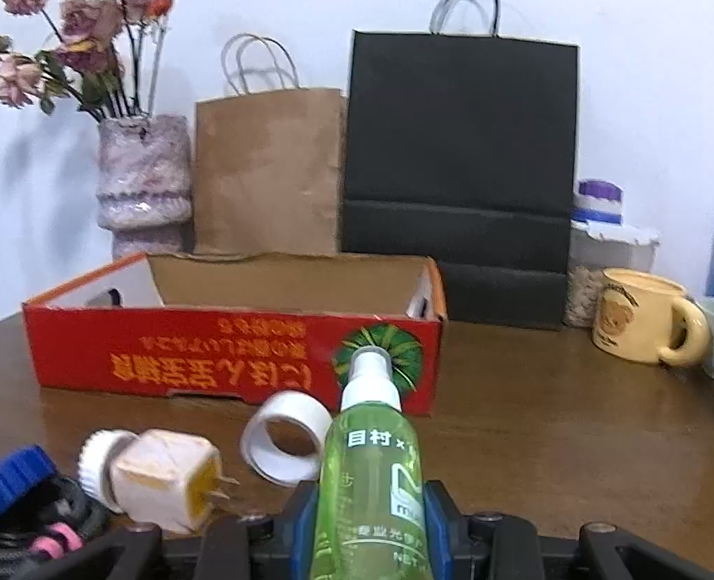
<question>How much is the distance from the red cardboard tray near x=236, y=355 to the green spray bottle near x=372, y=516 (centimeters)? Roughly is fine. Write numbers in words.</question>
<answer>twenty-five centimetres</answer>
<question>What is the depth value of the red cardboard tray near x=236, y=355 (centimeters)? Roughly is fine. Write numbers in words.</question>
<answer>thirty-four centimetres</answer>
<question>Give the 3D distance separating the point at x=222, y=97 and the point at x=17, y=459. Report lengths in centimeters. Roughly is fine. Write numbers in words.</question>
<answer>sixty-one centimetres</answer>
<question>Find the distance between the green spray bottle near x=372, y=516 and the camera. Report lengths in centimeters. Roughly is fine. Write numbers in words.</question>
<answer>eleven centimetres</answer>
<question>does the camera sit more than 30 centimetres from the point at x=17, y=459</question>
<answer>no</answer>
